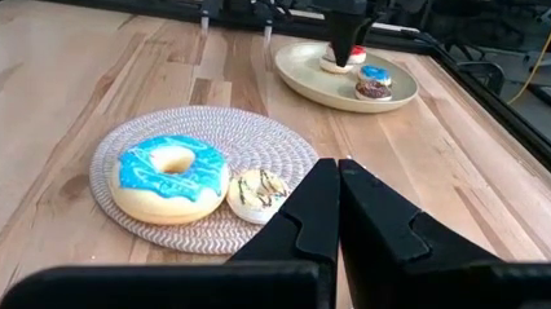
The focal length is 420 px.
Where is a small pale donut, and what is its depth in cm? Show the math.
Location: (256, 191)
Opposite edges: (238, 217), (272, 172)
Size in pixels = √((272 − 238)² + (217 − 172)²) = 56 px
Real size ≈ 4.3 cm
Depth = focal length × real size / size in pixels = 420 × 4.3 / 56 = 32.2 cm
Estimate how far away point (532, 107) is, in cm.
305.7
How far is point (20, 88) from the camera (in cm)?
42.9
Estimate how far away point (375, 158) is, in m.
0.438
